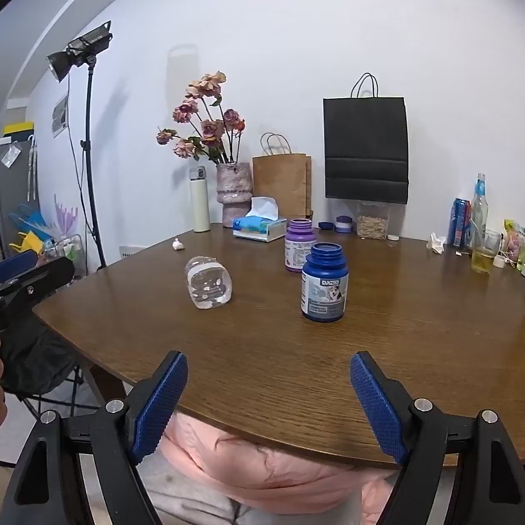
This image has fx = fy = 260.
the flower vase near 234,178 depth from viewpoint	839 mm
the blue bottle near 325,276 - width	61 mm
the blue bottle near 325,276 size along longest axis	107 mm
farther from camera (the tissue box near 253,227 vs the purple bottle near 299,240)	the tissue box
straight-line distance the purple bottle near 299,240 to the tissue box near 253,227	279 mm
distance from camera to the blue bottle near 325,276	321 mm
